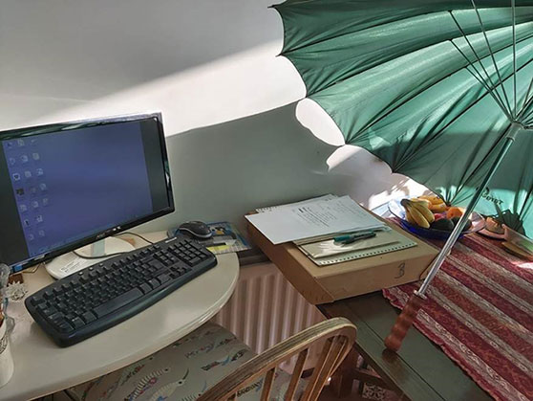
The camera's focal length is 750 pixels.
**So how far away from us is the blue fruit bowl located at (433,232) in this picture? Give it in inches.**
78 inches

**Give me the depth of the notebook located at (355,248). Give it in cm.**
178 centimeters

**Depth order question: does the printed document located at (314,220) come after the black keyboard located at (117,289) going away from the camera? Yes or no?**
yes

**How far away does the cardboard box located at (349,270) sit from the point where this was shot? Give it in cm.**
170 centimeters

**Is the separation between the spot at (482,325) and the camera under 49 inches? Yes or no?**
no

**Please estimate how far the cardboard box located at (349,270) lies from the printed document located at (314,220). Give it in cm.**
24 centimeters

